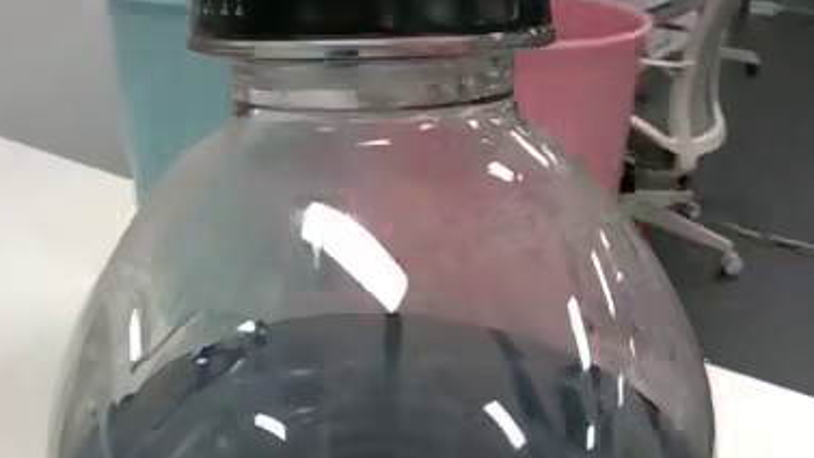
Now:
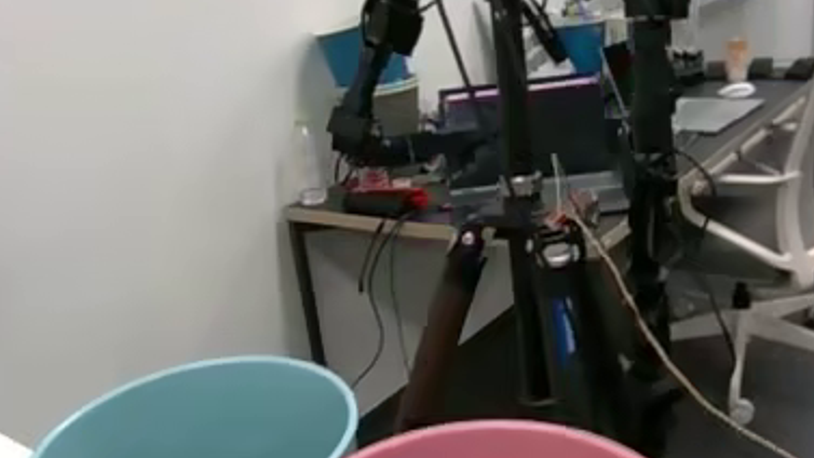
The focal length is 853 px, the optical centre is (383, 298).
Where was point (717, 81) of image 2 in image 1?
out of view
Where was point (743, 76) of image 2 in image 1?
out of view
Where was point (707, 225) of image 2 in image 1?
hidden
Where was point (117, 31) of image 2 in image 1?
out of view
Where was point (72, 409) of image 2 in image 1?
out of view
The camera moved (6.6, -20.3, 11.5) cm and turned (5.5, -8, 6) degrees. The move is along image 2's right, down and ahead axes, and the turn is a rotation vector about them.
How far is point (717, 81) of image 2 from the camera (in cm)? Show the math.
In image 1: out of view, so can't triangulate
Estimated depth: about 262.5 cm
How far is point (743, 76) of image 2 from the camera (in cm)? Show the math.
In image 1: out of view, so can't triangulate
Estimated depth: about 254.0 cm
